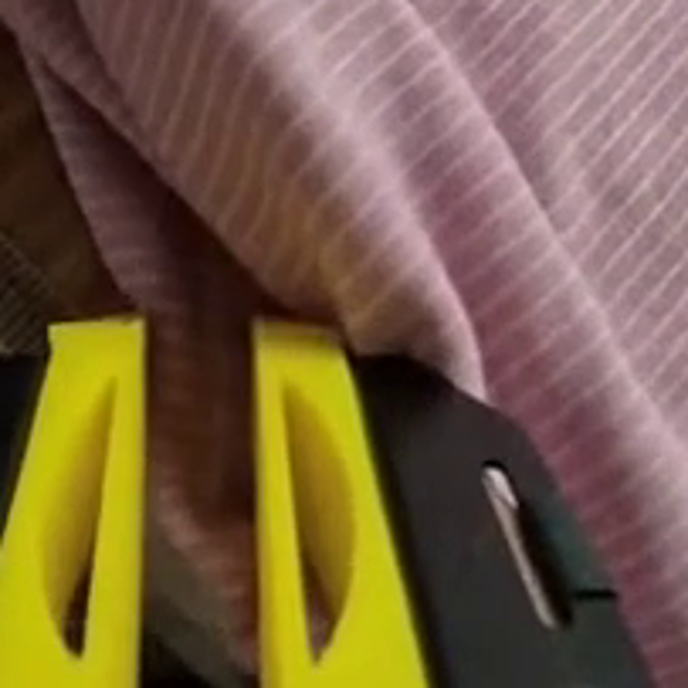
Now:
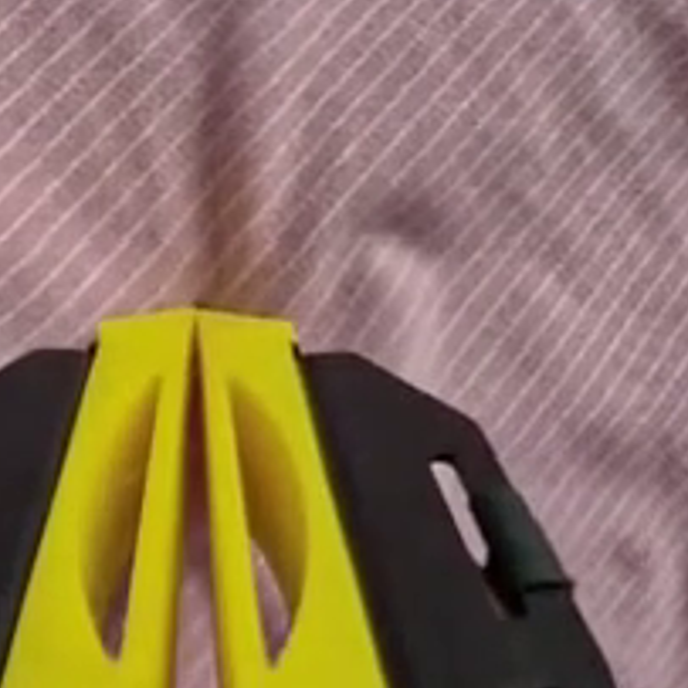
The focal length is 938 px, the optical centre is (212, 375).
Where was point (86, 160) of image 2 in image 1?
[407, 213]
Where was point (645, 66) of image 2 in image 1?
out of view
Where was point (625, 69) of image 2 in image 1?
out of view
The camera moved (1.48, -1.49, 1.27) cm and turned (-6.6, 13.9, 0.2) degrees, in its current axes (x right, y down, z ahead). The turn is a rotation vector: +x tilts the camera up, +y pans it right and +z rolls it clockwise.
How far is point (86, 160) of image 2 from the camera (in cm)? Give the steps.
Match in image 1: (407, 213)
Lens distortion: small
With the camera's turn undone = (407, 213) rotated by (6.6, -13.9, -0.2) degrees = (178, 103)
Shift in x = 178 − 86 = 92 px
Pixels from centre = 178 − 212 = -34 px
Depth = (focal length × move right − pixels from centre × move ahead) / shift = (938 × 1.48 − (-34) × 1.27) / 92 = (1388.24 − (-43.18)) / 92 = 1431.42 / 92 = 15.6 cm
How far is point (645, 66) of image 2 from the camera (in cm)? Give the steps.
Match in image 1: out of view, so can't triangulate
Depth by eye ≈ 17.9 cm
